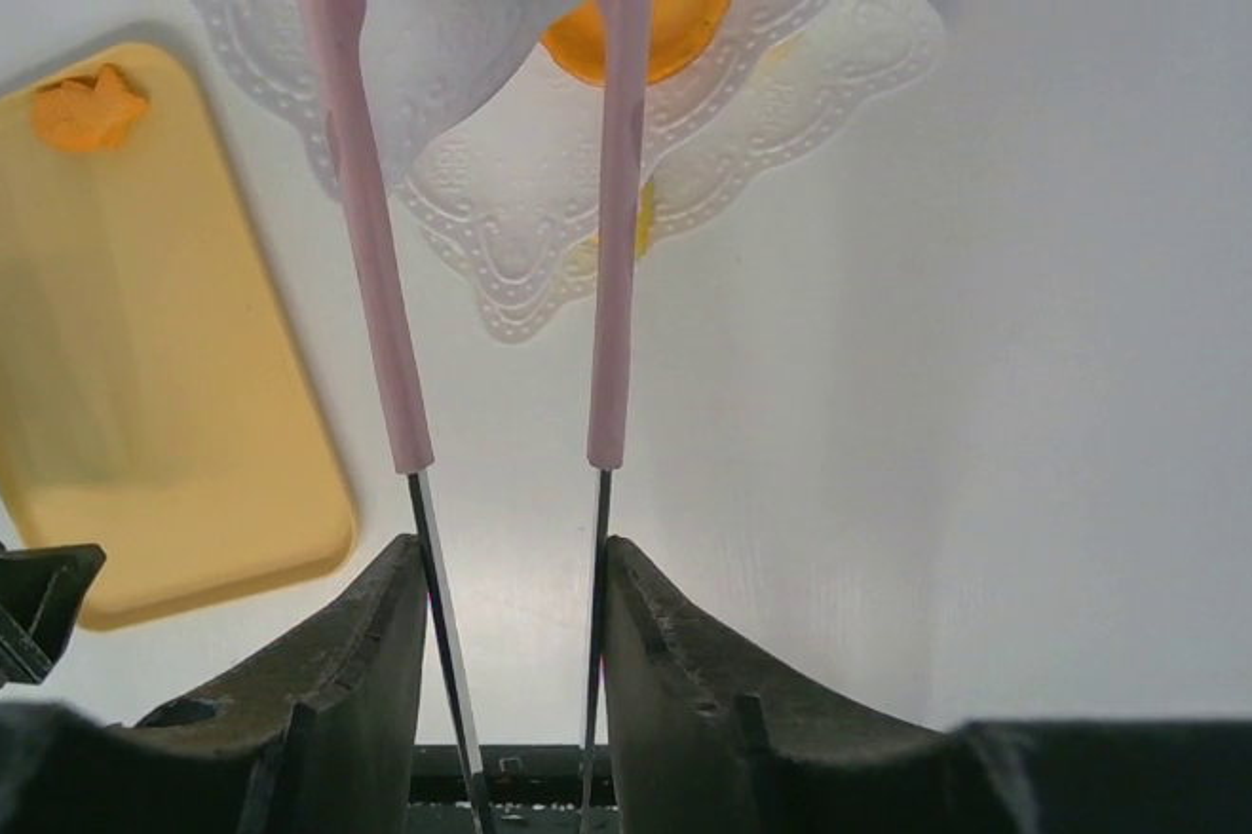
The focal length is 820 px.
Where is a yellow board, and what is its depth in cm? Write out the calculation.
Position in the image: (76, 257)
Opposite edges: (10, 96), (237, 596)
Size in the image = sqrt((237 - 10)^2 + (596 - 96)^2) = 549 px
Actual size: about 31.2 cm
Depth = focal length * actual size / size in the image = 820 * 31.2 / 549 = 46.6 cm
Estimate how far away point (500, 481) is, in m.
0.462
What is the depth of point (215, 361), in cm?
47.1
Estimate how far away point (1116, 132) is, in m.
0.370
